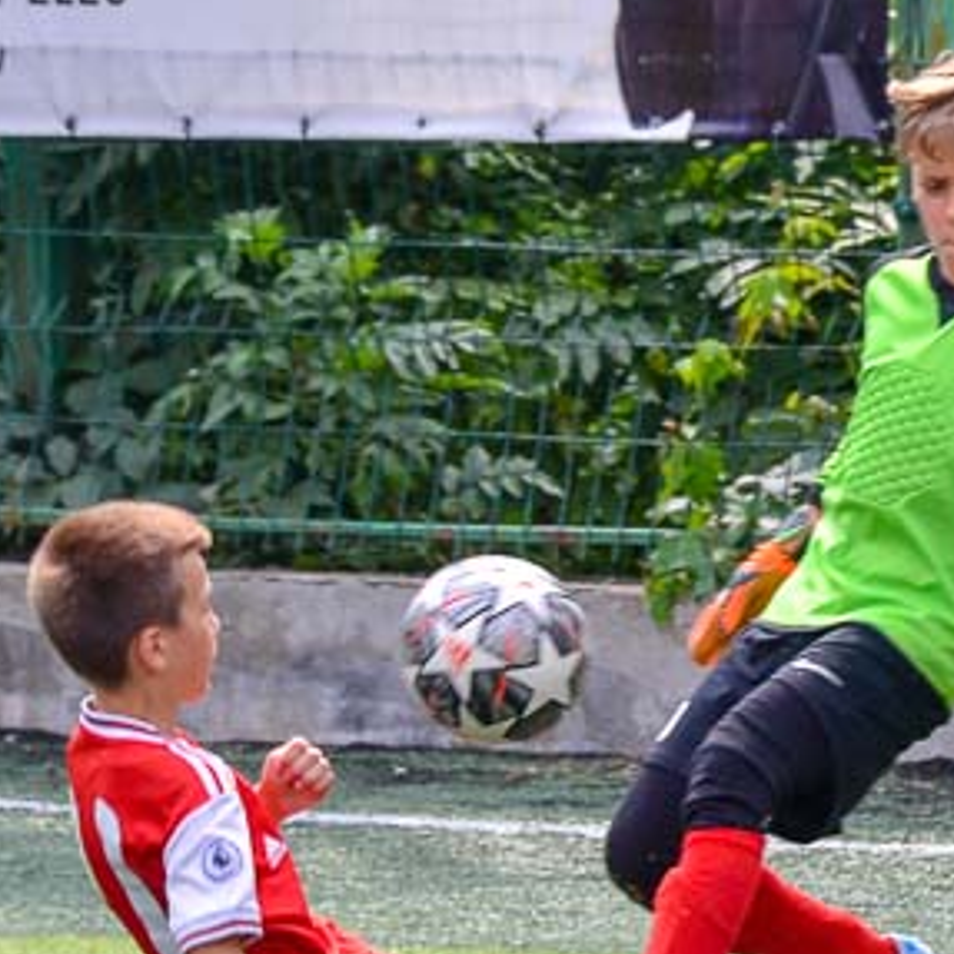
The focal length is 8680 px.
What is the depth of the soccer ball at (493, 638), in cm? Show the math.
Opposite edges: (492, 555), (492, 745)
Real span ≈ 28.5 cm
Span in pixels = 745 − 555 = 190 px
Distance from the camera = focal length × real span ÷ span in pixels = 8680 × 28.5 ÷ 190 = 1302.0 cm
